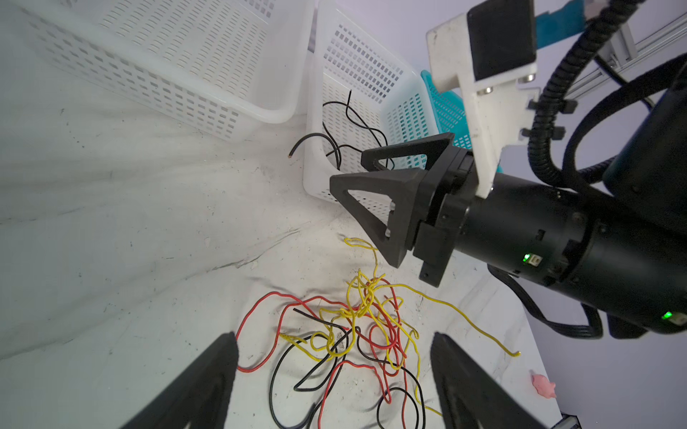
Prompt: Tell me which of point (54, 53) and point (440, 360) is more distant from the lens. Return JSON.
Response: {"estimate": "point (54, 53)"}

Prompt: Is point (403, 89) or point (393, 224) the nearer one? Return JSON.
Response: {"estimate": "point (393, 224)"}

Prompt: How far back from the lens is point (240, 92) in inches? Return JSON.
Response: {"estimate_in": 14.0}

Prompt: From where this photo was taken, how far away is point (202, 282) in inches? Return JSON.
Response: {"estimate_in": 9.7}

